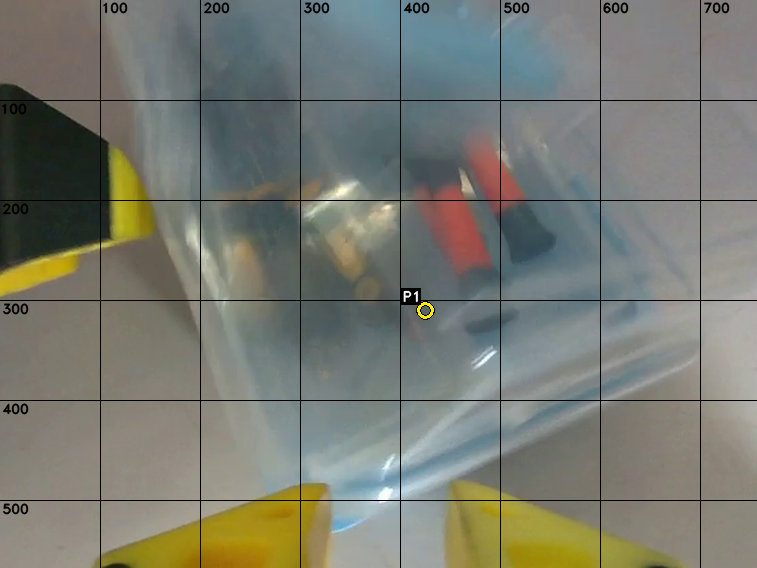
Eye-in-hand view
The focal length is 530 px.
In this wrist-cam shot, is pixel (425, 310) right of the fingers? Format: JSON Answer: {"value": true}
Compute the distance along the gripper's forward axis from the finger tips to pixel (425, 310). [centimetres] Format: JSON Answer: {"value_cm": 17.8}
